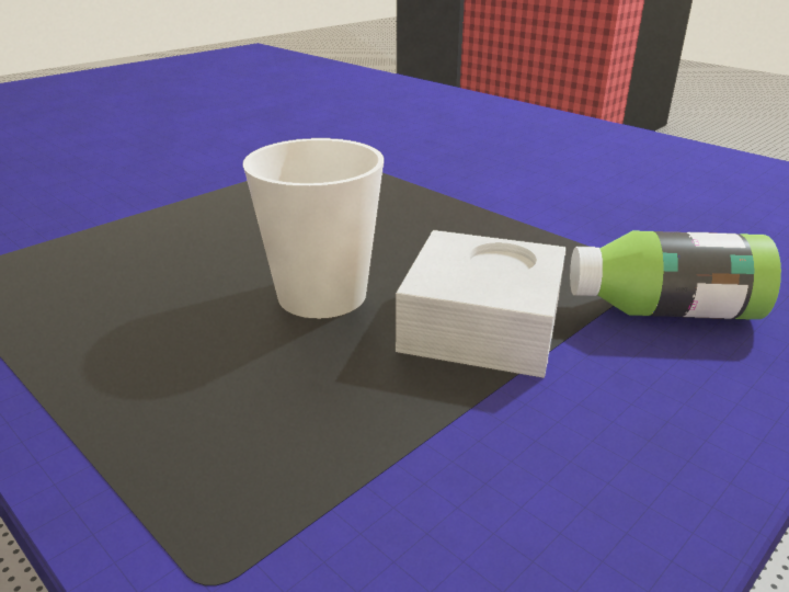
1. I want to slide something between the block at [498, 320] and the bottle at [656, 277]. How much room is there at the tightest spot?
0.6 cm
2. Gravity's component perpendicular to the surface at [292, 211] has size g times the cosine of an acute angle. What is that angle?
82 deg
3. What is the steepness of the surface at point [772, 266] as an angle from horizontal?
48 deg
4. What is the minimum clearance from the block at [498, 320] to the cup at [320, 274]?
3.1 cm
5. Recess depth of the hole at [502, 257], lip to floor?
0.6 cm
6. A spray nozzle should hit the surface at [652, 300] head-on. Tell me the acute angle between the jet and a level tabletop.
11 deg
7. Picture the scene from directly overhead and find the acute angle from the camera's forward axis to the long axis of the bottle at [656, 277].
86 deg
